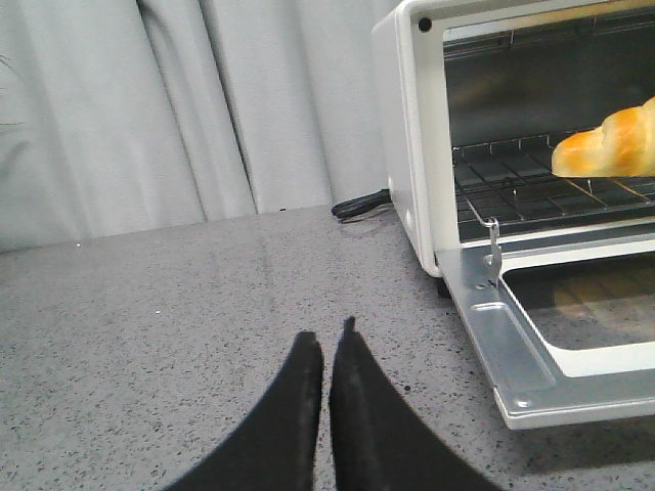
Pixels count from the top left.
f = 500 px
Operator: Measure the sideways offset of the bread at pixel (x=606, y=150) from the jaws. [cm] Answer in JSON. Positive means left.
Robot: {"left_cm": -17.4}
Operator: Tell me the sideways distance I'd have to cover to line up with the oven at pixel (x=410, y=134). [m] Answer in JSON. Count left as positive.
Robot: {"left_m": -0.055}
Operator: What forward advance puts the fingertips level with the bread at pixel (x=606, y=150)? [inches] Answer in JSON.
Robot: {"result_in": 8.2}
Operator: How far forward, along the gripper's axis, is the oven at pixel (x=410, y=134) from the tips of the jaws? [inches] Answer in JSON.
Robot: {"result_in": 8.6}
